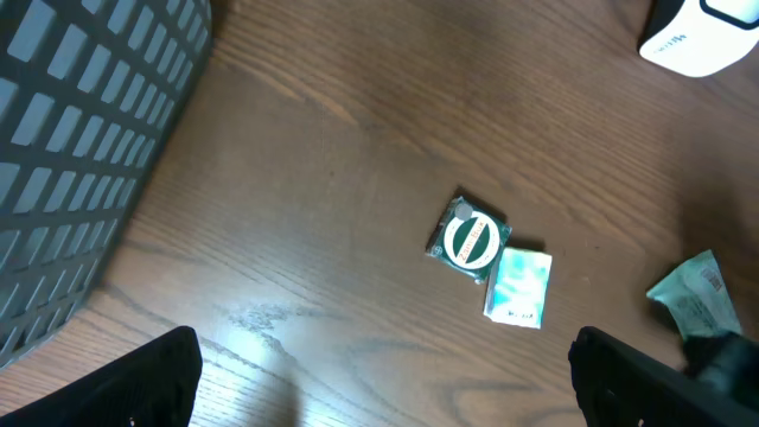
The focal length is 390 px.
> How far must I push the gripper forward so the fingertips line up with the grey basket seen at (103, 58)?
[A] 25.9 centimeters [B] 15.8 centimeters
B
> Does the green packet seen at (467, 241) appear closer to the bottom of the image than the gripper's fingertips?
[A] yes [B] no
B
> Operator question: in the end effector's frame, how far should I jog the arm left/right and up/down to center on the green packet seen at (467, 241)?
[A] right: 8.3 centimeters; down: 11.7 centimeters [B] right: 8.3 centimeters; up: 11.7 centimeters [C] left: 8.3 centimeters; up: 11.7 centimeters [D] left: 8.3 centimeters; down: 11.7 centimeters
A
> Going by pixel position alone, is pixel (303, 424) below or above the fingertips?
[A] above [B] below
B
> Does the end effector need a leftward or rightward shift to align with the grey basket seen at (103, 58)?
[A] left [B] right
A
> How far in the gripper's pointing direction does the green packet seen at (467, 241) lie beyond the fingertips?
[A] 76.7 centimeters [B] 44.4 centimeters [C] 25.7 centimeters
C
